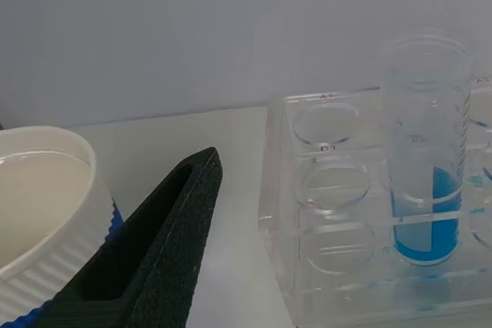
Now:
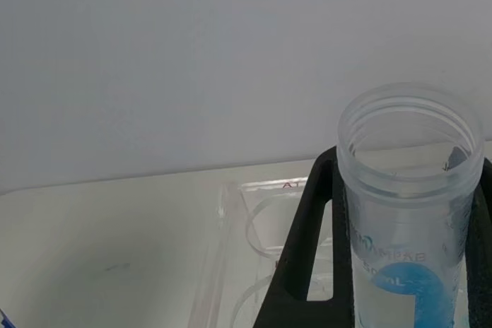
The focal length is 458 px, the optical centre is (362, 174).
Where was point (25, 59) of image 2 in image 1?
[73, 5]
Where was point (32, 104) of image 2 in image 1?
[75, 48]
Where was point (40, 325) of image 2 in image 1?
hidden
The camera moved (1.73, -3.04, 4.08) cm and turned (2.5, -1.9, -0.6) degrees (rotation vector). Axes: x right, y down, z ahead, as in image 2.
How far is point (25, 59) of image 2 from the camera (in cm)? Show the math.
Match in image 1: (73, 5)
Lens distortion: small
Without the rotation = (73, 5) rotated by (-2.5, 1.9, 0.6) degrees = (99, 28)
Shift in x = 99 - 25 = 74 px
Pixels from centre = 99 - 362 = -263 px
Depth = (focal length * move right - pixels from centre * move ahead) / shift = (458 * 1.73 - (-263) * 4.08) / 74 = (792.34 - (-1073.04)) / 74 = 1865.38 / 74 = 25.2 cm
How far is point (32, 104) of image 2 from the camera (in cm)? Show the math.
Match in image 1: (75, 48)
Lens distortion: too large to triangulate
Estimated depth: about 26.8 cm
